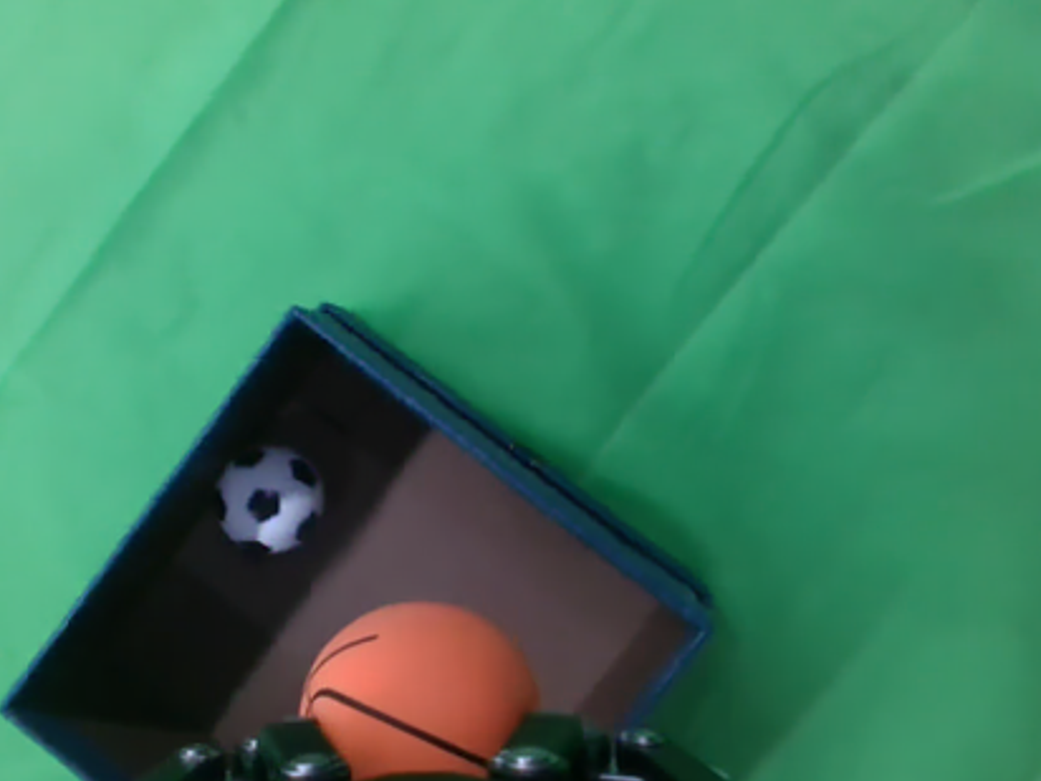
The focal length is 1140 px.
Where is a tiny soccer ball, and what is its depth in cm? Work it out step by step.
Position in the image: (271, 491)
Endpoints: (270, 448), (270, 552)
Apparent size = 552 - 448 = 104 px
True size: about 3.3 cm
Distance from the camera = focal length * true size / apparent size = 1140 * 3.3 / 104 = 36.2 cm
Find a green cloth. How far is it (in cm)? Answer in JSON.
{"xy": [789, 226], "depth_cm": 37.5}
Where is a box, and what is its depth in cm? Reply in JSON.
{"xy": [458, 526], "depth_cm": 38.6}
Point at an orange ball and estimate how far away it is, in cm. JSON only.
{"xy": [418, 691], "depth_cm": 15.5}
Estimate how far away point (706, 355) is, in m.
0.380
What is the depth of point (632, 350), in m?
0.382
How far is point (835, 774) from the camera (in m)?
0.380
